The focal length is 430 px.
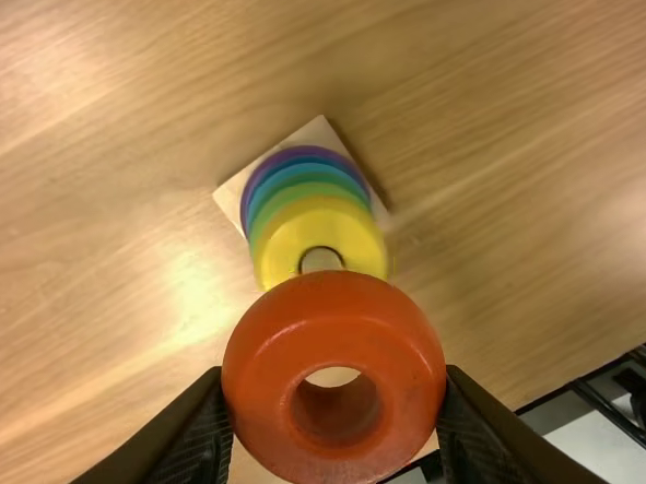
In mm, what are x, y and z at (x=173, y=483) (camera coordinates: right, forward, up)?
(-19, 55, -31)

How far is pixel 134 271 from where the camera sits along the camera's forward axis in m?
0.288

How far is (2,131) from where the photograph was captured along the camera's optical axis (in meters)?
0.260

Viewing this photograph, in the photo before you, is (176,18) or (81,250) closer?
(176,18)

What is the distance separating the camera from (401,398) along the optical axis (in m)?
0.080

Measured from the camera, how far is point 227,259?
29.1cm

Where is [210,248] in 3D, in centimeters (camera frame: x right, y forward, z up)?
(-7.6, 28.9, -0.4)

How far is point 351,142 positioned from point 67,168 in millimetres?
181

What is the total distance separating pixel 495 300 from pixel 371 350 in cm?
26.9

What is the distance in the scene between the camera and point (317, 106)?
0.273 meters

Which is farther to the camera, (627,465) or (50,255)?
(627,465)

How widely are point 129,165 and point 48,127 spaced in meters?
0.052

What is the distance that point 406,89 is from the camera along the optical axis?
0.275 metres

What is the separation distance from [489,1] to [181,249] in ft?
0.839

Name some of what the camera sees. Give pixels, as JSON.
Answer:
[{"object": "orange ring", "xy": [335, 322]}]

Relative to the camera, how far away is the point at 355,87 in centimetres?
27.2

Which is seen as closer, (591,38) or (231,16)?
(231,16)

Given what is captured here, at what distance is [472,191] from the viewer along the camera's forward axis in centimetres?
29.5
